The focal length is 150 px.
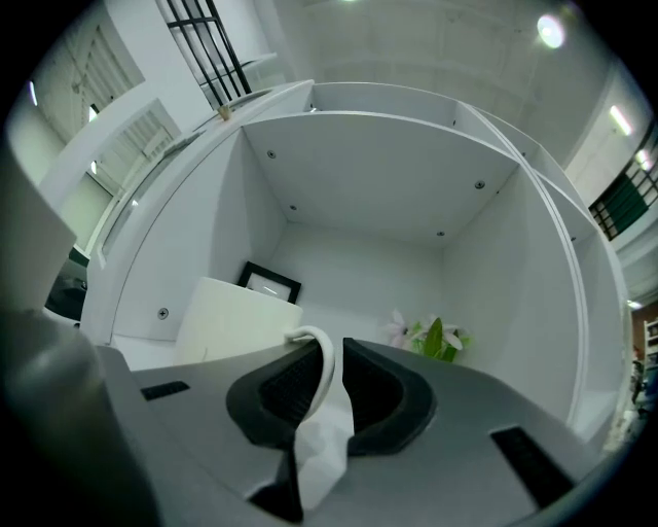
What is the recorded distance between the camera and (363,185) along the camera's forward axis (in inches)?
9.04

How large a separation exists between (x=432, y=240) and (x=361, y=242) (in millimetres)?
153

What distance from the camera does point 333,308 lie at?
11.34 inches

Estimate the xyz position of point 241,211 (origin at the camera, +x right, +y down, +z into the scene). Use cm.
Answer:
(-14.5, -8.4, 22.8)

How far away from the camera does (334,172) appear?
0.221m

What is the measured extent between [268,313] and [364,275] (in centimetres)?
23.9

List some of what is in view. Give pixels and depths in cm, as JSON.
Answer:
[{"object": "handle", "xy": [324, 348], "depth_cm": 9.5}]

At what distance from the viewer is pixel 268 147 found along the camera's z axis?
20.0 cm

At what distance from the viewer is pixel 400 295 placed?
0.283 meters

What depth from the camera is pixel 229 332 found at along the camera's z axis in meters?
0.078

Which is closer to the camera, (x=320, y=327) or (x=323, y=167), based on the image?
(x=323, y=167)

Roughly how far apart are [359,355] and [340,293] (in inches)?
8.53

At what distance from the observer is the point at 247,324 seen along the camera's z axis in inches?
3.33

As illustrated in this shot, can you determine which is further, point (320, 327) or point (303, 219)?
point (303, 219)

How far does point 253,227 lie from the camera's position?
0.267 m

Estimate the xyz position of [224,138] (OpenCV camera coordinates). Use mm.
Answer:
(-143, -169, 153)

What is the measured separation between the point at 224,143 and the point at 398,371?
0.291 metres

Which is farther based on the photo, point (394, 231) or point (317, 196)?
point (394, 231)
